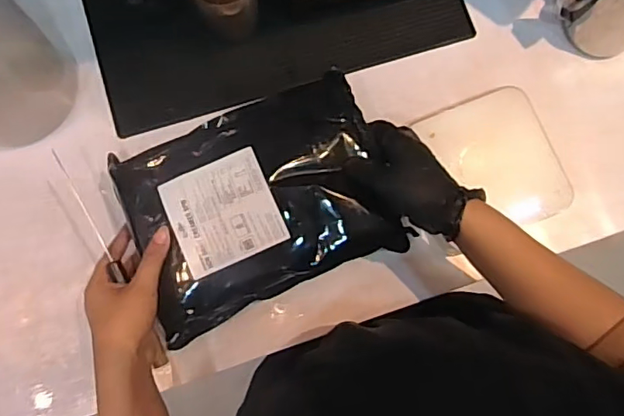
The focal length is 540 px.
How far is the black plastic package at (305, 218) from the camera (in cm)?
54.6
